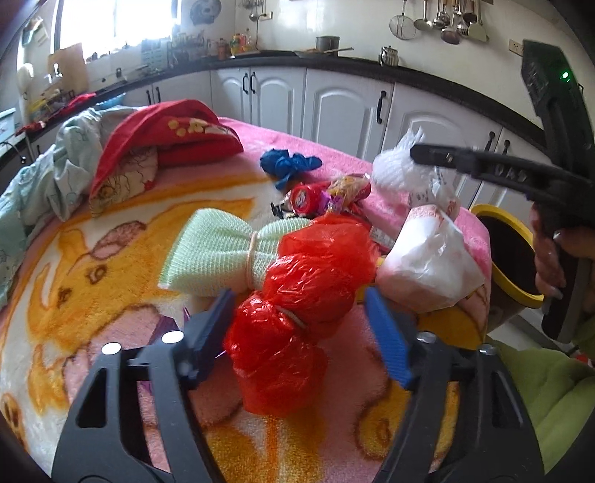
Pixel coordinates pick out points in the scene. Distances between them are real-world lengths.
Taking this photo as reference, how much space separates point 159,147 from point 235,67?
1116 millimetres

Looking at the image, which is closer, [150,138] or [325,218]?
[325,218]

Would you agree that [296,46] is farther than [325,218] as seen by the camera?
Yes

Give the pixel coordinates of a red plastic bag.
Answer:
(297,293)

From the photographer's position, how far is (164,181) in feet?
0.97

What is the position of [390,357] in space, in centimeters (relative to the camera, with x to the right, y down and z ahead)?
(3.7, 4.8, 7.6)

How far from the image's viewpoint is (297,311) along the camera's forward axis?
0.11 metres

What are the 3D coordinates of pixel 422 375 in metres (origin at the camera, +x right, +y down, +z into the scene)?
(0.040, 0.044, 0.055)

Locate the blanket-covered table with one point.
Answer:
(123, 260)

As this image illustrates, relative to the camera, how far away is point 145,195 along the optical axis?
0.27m

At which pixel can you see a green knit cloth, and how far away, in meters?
[219,253], 0.162 meters

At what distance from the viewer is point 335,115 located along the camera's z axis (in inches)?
32.69

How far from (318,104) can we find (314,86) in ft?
0.27

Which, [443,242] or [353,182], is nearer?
[443,242]

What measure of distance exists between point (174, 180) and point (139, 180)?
2.21 inches

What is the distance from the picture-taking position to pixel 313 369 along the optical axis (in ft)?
0.34

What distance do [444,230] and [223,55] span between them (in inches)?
83.35

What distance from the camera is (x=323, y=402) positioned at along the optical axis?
0.12m

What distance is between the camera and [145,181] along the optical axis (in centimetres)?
27.6

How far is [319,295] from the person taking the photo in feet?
0.37
